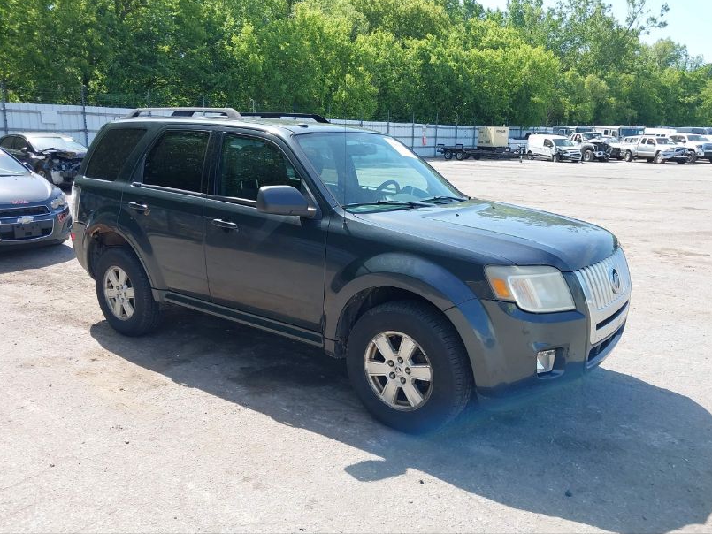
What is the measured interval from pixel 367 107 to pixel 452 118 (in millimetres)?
13854

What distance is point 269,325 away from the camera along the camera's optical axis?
4.67 metres

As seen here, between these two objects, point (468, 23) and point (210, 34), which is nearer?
point (210, 34)

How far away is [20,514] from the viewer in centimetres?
316

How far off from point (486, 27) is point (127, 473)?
7714 centimetres

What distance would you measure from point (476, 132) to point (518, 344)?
167ft

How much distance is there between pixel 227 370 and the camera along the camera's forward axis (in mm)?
5055

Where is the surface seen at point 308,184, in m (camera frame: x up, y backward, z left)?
(0.56, -4.49, 0.32)

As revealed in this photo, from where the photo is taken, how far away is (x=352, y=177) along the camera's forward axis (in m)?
4.80

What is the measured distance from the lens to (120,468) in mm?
3614

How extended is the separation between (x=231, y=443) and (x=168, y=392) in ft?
3.05

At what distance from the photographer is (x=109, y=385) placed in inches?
186

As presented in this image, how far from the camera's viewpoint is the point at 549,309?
372 cm

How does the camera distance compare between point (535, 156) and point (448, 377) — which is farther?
point (535, 156)

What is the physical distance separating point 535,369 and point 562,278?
54 cm

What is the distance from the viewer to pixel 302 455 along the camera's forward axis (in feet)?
12.4

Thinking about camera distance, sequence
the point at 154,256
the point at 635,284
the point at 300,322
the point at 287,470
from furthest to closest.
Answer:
the point at 635,284 > the point at 154,256 > the point at 300,322 > the point at 287,470

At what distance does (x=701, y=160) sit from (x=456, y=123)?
19.7 meters

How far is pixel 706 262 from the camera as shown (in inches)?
376

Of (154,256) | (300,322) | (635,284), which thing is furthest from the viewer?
(635,284)

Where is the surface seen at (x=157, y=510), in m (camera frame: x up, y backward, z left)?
(-1.18, -3.22, 0.96)

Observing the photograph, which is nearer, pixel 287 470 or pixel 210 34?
pixel 287 470

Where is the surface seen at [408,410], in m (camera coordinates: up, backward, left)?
(-0.86, -3.98, -0.31)
